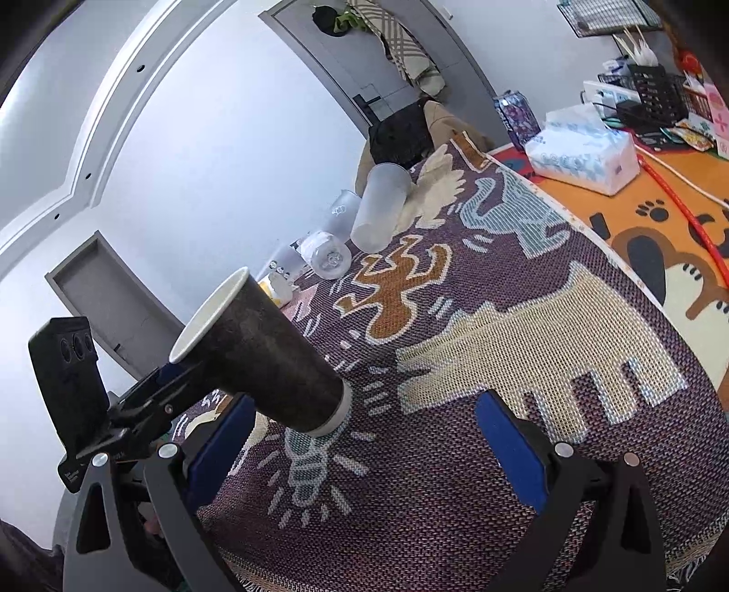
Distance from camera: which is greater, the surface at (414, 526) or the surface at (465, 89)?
I'd go with the surface at (465, 89).
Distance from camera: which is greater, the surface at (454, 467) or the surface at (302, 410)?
I'd go with the surface at (302, 410).
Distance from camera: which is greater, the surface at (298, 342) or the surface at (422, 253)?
I'd go with the surface at (422, 253).
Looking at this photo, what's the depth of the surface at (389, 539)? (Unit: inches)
Approximately 5 inches.
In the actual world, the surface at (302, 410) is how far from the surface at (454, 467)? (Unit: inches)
Best guess: 5 inches.
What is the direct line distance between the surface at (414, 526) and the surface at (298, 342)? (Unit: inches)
The distance is about 6 inches.
